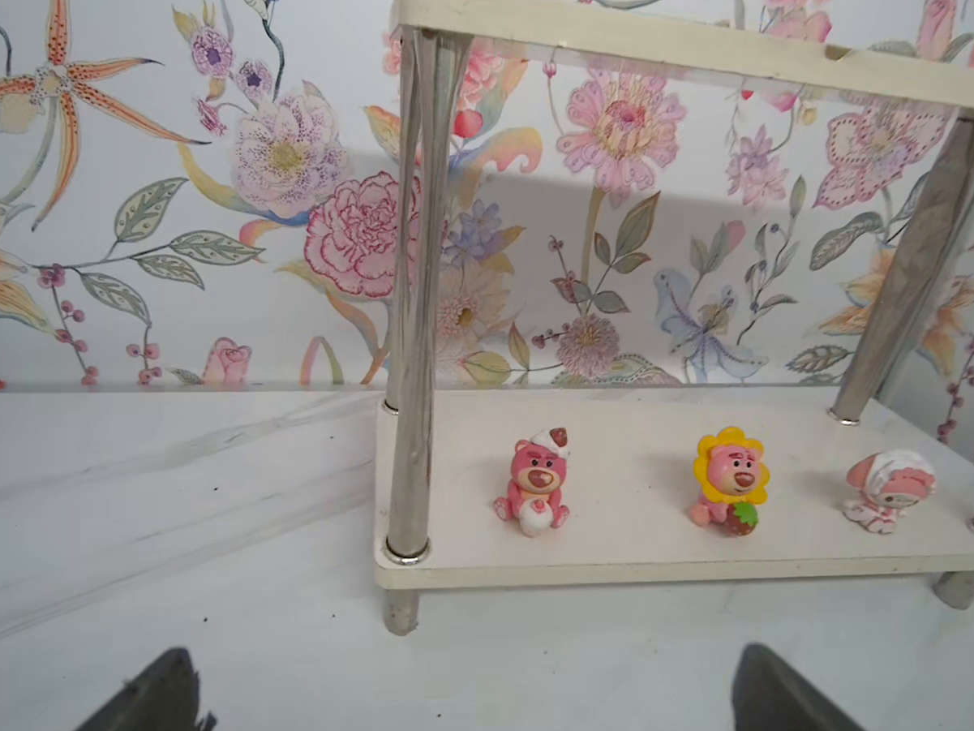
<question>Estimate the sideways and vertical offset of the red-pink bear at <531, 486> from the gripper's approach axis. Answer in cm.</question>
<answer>4.5 centimeters to the right and 13.8 centimeters down</answer>
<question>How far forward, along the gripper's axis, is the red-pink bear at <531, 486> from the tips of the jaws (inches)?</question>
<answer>about 8.9 inches</answer>
